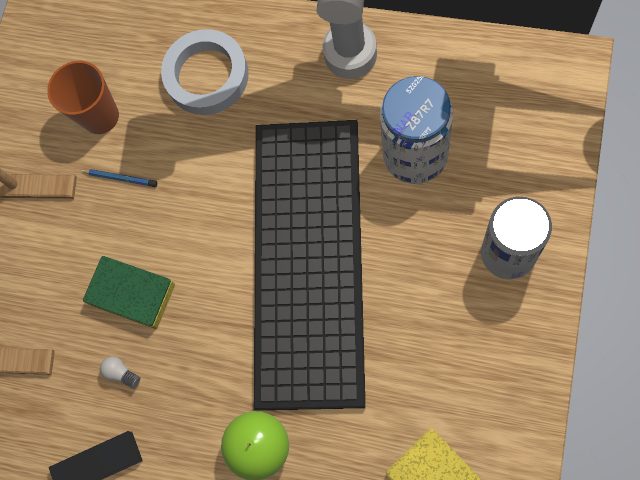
Which would the camera see as farther away: the cup located at column 80, row 93 or the can located at column 515, row 237?
cup

I'd like the distance from the camera to the pencil located at column 121, row 177. Give it in cm. Digits only.
111

Distance, the pencil located at column 121, row 177 to the cup located at column 80, row 93 in cm? Digits only.
12

Estimate the true distance between the can located at column 515, row 237 and pixel column 64, row 121. Give it in cm. Digits only.
61

How far back from the lens is pixel column 454, row 143 in cm? Digits only.
109

Compute the norm of the vector from pixel column 447, row 190 to pixel column 454, row 143. Give it in cm. Digits only.
6

